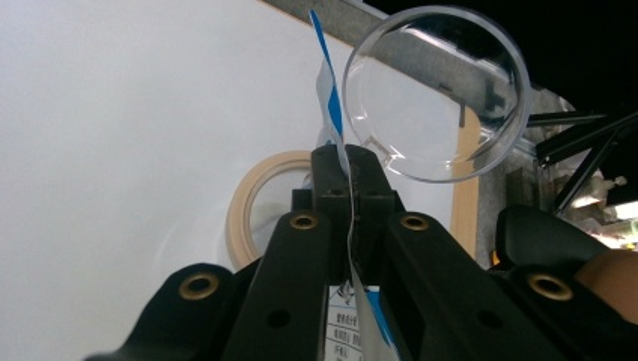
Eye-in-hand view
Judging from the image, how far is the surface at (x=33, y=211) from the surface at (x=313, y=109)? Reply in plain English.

Best guess: 22.1 cm.

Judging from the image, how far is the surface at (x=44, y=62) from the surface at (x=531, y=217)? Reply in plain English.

Best guess: 50.8 cm.

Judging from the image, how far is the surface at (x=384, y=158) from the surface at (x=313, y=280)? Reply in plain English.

Best guess: 12.1 cm.

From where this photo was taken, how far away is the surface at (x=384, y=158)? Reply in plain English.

Approximately 17.2 cm.

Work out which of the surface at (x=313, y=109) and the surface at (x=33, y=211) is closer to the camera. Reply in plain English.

Should be the surface at (x=33, y=211).

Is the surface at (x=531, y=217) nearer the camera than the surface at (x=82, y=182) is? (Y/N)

N

